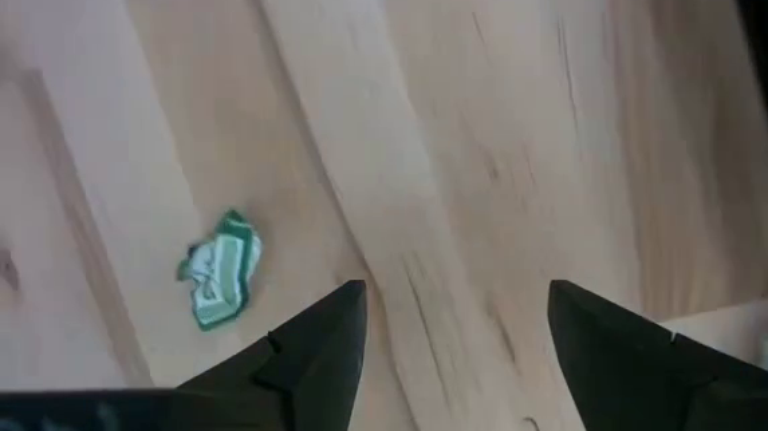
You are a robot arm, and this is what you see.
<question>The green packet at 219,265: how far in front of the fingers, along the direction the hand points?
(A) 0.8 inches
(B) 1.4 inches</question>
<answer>B</answer>
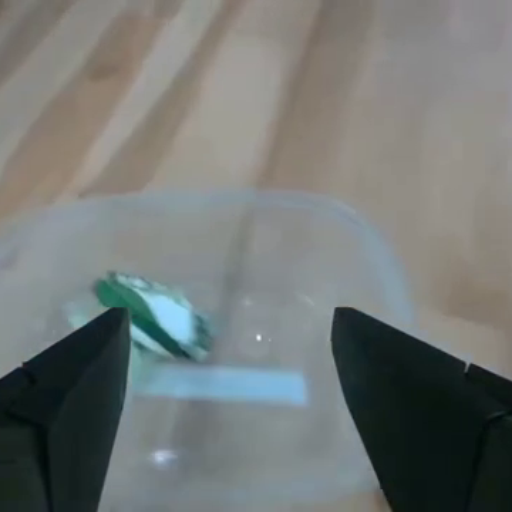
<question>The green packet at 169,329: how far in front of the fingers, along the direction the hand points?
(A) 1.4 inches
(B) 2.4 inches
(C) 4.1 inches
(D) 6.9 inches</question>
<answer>B</answer>
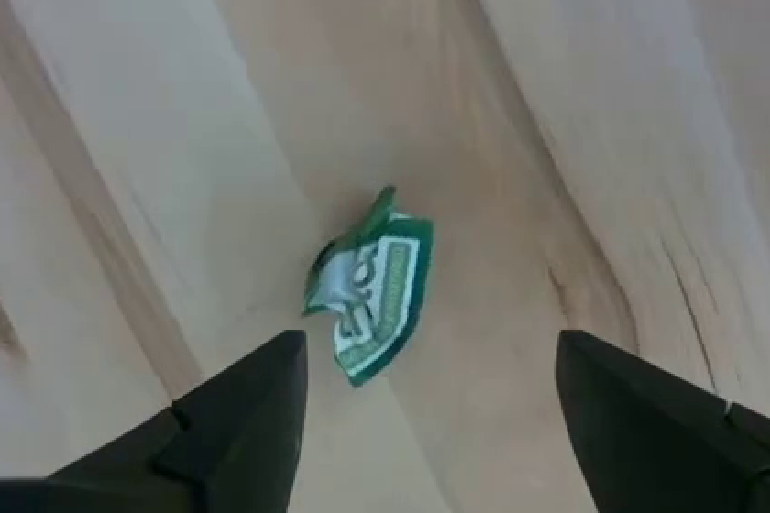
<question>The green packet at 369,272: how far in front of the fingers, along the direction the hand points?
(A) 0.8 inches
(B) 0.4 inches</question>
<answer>A</answer>
